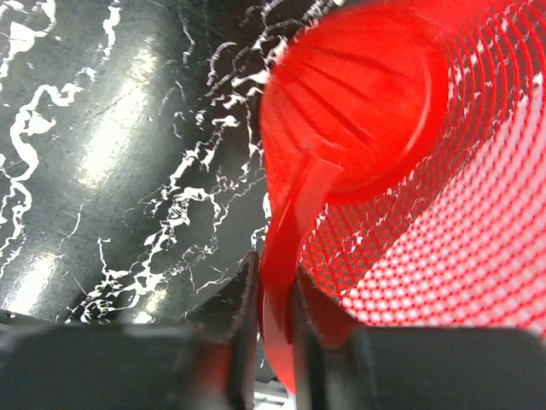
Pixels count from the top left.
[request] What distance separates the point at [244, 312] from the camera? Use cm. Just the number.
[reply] 8.3
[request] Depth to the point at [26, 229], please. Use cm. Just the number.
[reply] 30.1
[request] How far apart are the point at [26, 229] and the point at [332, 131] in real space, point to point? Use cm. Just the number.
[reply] 29.7
